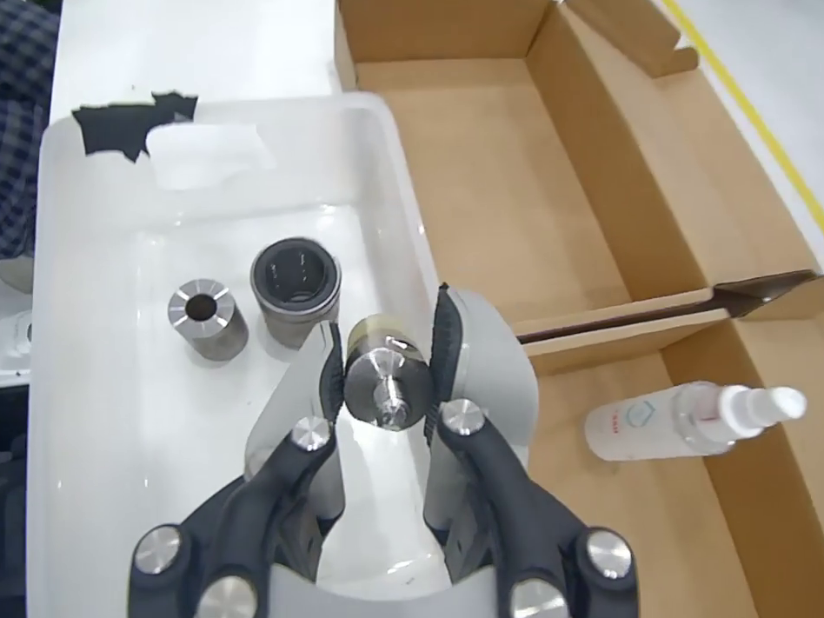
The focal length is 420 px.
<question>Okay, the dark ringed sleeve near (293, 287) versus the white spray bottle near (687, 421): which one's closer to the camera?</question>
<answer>Looks like the white spray bottle.</answer>
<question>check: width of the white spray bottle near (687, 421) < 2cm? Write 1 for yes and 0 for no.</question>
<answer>0</answer>
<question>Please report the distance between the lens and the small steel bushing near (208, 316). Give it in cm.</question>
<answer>About 25.7cm from the camera.</answer>
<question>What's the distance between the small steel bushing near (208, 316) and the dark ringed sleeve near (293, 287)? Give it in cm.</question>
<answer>Close to 5.5cm.</answer>
